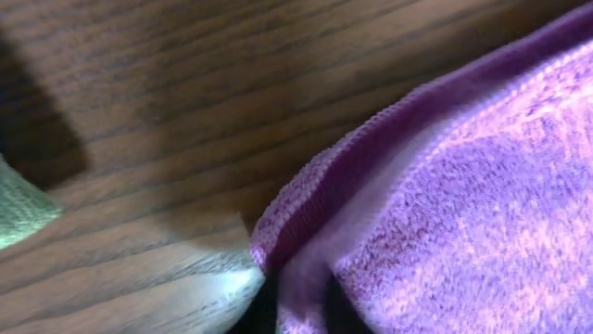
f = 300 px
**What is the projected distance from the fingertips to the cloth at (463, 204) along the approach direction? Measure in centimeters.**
Around 2.6 cm to go.

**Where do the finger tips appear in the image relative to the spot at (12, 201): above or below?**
The finger tips appear below the spot at (12, 201) in the image.

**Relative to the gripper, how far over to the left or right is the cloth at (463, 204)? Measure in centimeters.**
Estimate: 6.4 cm to the right.

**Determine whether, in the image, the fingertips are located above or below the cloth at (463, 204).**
In the image, the fingertips are below the cloth at (463, 204).

